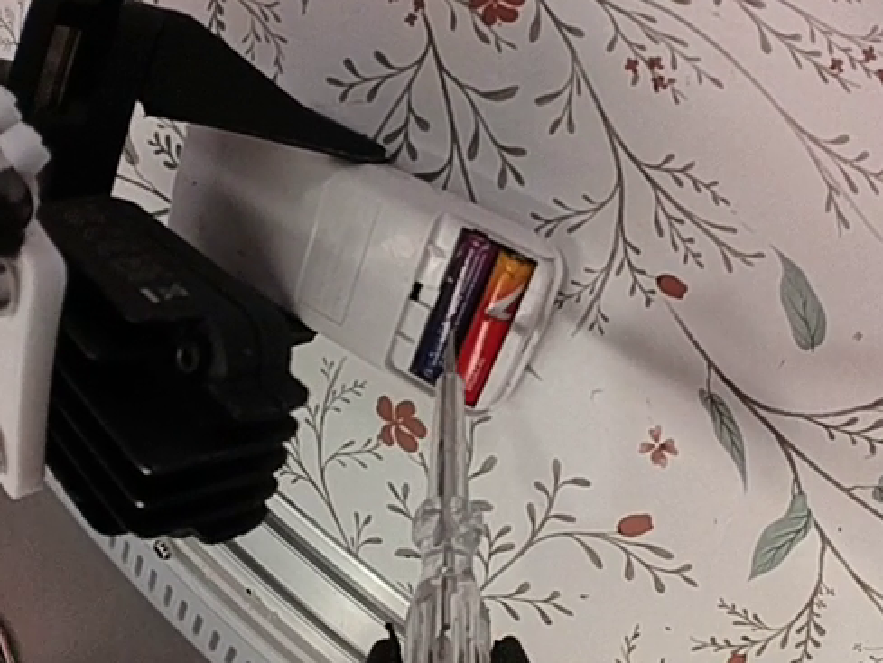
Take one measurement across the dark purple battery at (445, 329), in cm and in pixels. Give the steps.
True size ≈ 4.2 cm
Opposite edges: (425, 380), (482, 236)
Size in pixels = √((482 - 425)² + (380 - 236)²) = 155 px
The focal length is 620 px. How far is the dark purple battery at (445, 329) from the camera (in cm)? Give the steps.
Distance = focal length · true size / size in pixels = 620 · 4.2 / 155 = 16.8 cm
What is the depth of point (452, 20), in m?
0.161
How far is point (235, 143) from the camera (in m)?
0.178
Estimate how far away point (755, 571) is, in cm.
15.7
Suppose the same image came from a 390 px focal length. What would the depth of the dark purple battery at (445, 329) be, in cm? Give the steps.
Distance = focal length · true size / size in pixels = 390 · 4.2 / 155 = 10.6 cm
